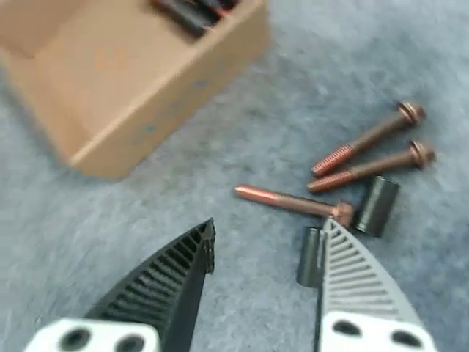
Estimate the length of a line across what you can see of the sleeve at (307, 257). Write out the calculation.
Real span ≈ 3.6 cm
Edges: (306, 286), (310, 227)
Span in the image = √((310 − 306)² + (286 − 227)²) = 59 px
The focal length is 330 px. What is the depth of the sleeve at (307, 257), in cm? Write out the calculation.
Distance from the camera = focal length × real span / span in the image = 330 × 3.6 / 59 = 20.1 cm
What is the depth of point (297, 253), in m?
0.214
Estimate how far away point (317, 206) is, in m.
0.210
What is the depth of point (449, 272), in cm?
19.4
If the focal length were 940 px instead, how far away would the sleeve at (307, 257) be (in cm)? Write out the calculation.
Distance from the camera = focal length × real span / span in the image = 940 × 3.6 / 59 = 57.4 cm
